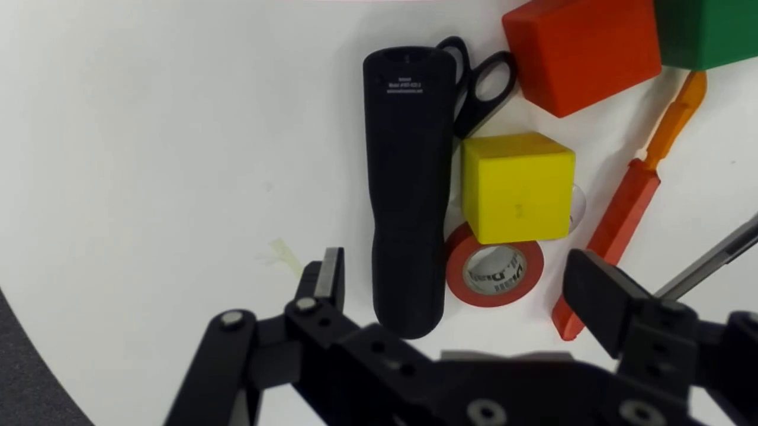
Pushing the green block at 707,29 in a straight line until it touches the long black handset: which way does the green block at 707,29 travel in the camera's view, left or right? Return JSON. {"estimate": "left"}
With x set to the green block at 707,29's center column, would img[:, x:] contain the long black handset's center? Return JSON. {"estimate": "no"}
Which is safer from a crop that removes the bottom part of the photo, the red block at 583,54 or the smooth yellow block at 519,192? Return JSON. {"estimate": "the red block"}
